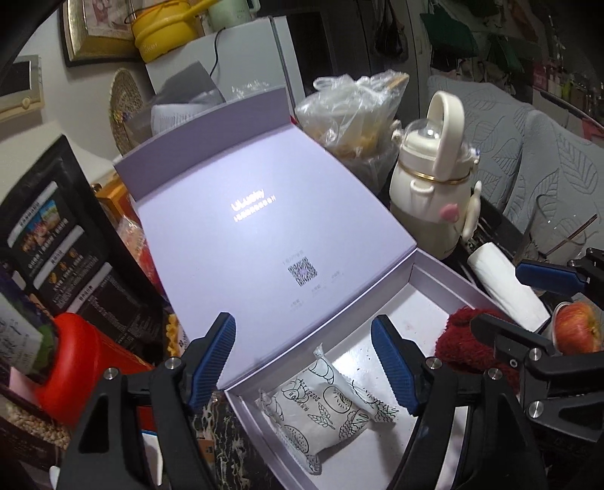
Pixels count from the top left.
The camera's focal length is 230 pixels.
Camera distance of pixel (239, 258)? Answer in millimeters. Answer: The depth is 194 mm.
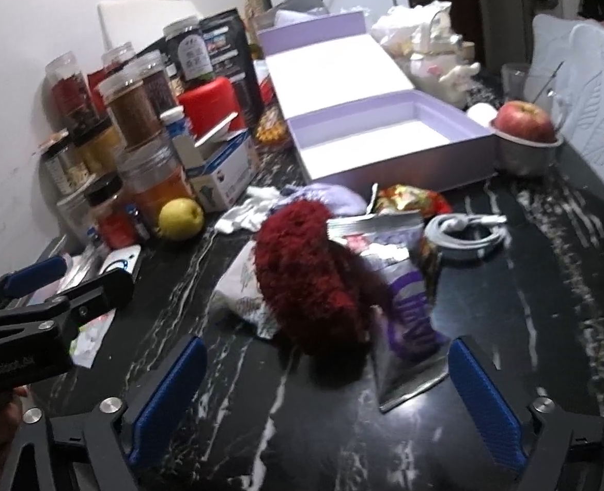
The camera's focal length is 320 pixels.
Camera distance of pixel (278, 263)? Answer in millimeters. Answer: The depth is 187 mm.
